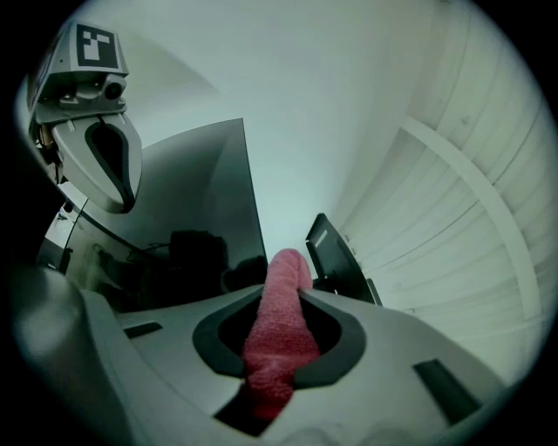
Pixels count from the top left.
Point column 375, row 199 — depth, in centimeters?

roughly 119.6 centimeters

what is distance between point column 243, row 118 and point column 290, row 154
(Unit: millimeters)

roughly 325 millimeters

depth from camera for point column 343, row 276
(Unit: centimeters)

roughly 18.4 centimeters

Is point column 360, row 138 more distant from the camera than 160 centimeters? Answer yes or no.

no

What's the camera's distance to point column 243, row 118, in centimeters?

roughly 49.5 centimeters

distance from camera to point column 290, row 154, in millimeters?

roughly 715 millimeters

